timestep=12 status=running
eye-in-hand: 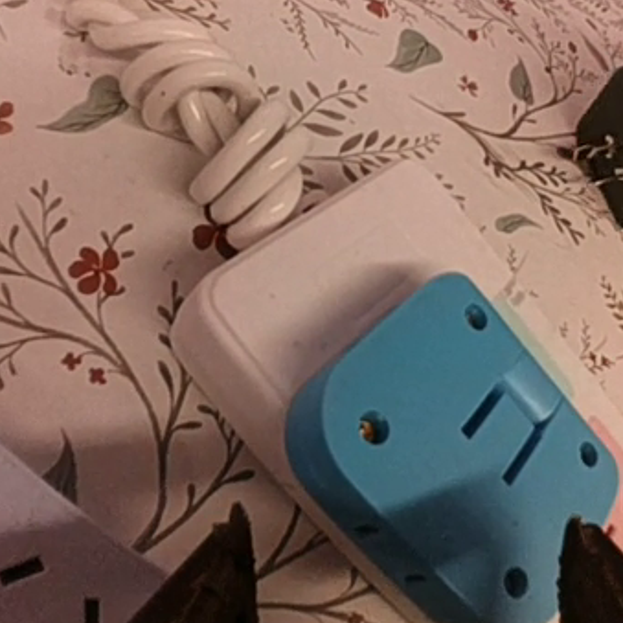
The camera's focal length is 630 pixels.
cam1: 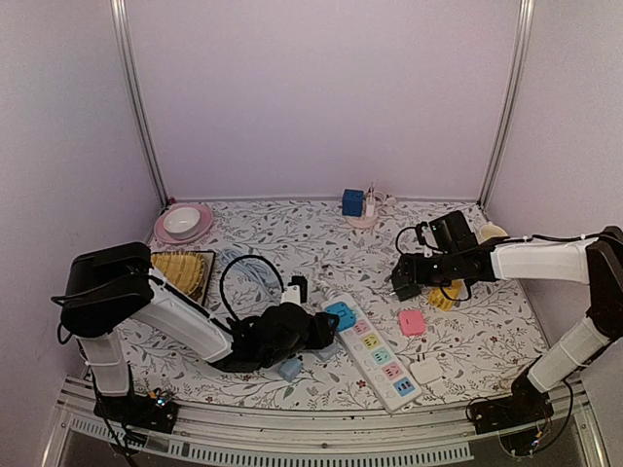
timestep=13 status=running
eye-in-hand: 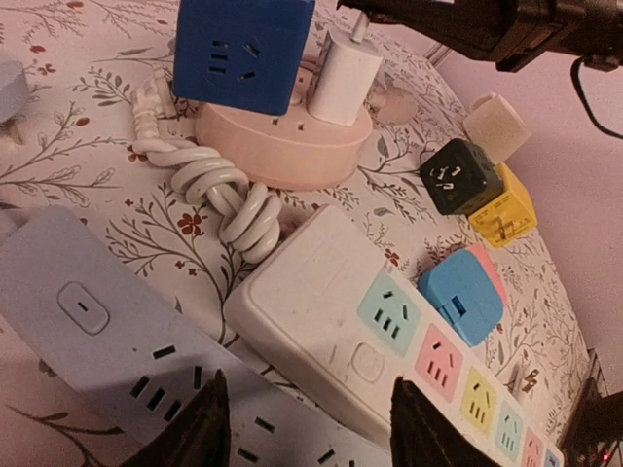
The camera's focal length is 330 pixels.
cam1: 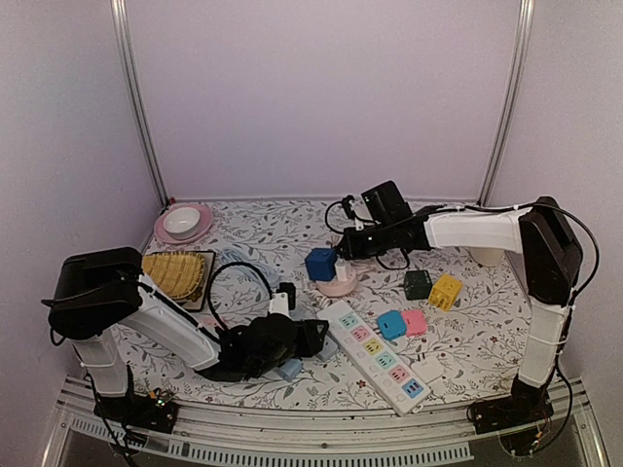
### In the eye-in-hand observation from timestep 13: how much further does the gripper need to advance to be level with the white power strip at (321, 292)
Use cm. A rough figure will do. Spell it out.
Five centimetres.

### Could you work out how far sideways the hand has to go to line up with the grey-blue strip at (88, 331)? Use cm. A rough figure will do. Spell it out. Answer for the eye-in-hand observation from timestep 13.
Seven centimetres left.

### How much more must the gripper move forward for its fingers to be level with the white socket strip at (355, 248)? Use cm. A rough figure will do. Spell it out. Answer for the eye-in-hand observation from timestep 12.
Six centimetres.

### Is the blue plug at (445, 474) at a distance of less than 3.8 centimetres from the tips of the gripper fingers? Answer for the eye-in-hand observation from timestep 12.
Yes.

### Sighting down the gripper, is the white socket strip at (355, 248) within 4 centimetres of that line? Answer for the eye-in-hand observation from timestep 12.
Yes.

